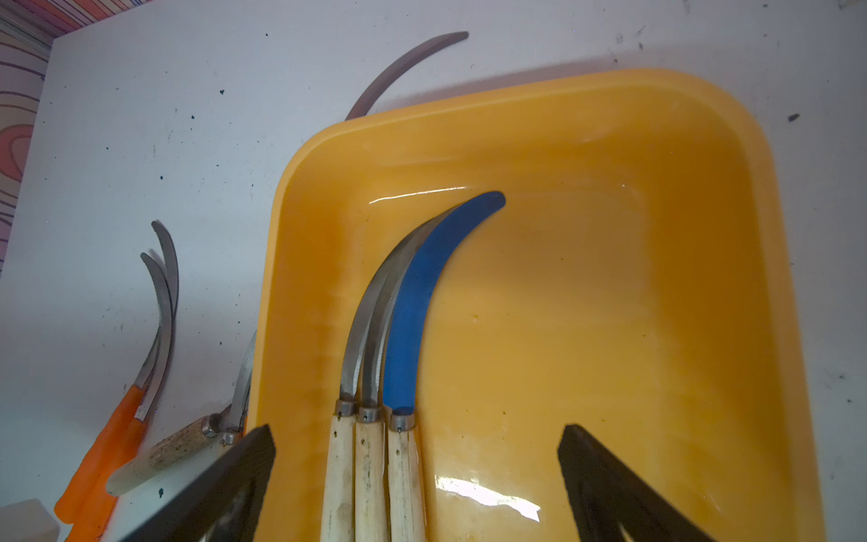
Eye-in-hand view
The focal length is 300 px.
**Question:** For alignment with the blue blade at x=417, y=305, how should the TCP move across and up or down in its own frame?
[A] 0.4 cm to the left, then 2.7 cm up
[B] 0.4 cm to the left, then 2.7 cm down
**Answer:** B

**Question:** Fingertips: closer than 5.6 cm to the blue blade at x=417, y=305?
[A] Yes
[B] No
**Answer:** B

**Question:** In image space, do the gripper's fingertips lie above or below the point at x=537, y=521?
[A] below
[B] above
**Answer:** B

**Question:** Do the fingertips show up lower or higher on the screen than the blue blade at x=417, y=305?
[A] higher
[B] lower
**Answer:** B

